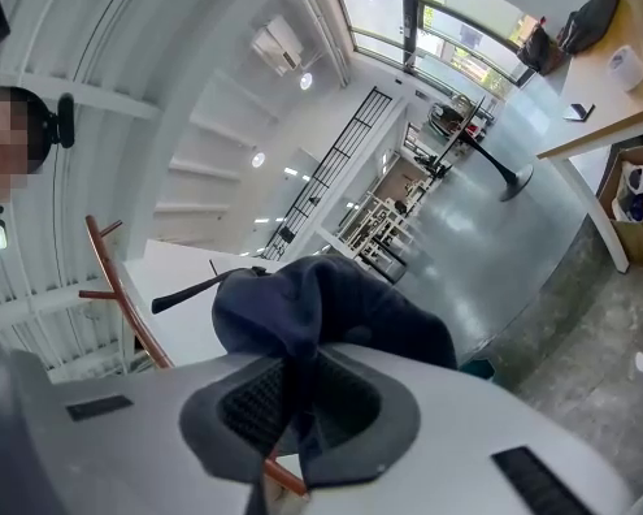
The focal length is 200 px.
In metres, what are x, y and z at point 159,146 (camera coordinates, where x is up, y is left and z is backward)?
(0.874, 1.280, -1.110)

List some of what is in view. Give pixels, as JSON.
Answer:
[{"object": "dark cap", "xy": [327, 303]}]

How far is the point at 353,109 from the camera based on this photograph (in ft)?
17.117

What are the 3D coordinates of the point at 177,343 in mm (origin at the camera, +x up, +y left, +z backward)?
(-792, 1247, -1406)

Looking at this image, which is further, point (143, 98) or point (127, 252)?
point (127, 252)

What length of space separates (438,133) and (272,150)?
516.9 centimetres

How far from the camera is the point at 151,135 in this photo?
1.020 meters

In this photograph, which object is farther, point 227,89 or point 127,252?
point 227,89

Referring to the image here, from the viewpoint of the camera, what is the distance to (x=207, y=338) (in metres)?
1.755

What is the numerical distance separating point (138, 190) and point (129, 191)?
136mm

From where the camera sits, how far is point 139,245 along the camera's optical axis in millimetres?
1583

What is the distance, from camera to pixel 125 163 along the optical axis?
3.598 ft

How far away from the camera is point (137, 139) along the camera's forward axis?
3.347ft

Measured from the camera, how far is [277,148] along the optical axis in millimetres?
5739

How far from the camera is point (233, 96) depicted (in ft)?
11.692

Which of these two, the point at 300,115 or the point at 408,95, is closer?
the point at 408,95

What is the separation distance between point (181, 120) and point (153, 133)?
9.54 inches

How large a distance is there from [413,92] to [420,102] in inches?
13.11
